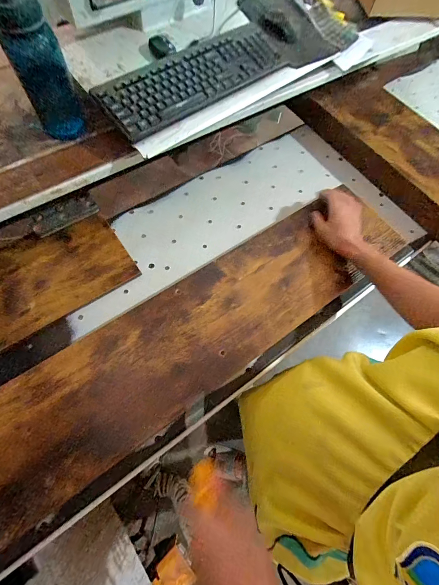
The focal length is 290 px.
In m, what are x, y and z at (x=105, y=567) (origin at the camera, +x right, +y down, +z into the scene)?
(-0.321, 0.776, 0.823)

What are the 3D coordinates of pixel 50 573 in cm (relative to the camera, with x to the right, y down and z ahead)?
(-37.3, 62.0, 64.4)

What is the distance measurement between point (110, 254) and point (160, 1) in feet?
1.672

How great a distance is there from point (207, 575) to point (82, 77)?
160.0 cm

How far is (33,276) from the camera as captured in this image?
22.98 inches

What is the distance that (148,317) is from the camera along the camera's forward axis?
56.1 centimetres

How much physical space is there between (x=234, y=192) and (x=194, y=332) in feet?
1.233

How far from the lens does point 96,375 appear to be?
1.689ft

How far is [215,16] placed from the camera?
65.6 cm

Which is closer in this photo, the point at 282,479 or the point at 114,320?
the point at 282,479

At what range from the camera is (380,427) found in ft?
0.965

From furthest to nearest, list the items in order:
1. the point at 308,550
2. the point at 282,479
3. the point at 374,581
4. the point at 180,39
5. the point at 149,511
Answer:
the point at 149,511 > the point at 180,39 > the point at 282,479 > the point at 308,550 > the point at 374,581

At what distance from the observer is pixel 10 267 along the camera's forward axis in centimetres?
58.1

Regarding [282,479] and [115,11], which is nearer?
[282,479]

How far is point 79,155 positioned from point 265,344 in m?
0.507

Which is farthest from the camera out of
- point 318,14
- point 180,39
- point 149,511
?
point 149,511

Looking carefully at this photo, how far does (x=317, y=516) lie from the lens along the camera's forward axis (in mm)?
362

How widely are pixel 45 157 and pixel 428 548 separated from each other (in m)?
0.721

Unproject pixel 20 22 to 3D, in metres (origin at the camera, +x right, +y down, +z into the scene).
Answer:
(-0.285, -0.388, 0.420)

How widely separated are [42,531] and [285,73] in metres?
1.002

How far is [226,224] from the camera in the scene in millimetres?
697

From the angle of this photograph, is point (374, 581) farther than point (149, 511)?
No

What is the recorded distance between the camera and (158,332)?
552 mm
